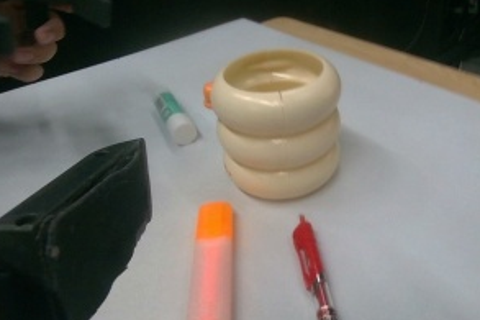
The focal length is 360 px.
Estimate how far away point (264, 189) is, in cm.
28.2
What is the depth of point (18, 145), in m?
0.392
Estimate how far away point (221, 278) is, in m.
0.226
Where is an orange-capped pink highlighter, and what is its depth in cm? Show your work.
Location: (213, 256)
Edge pixels: (194, 265), (231, 265)
Apparent span = 231 - 194 = 37 px
Real span ≈ 2.5 cm
Distance from the camera = focal length × real span / apparent span = 360 × 2.5 / 37 = 24.3 cm
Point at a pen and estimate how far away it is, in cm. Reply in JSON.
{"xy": [305, 237], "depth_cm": 25.1}
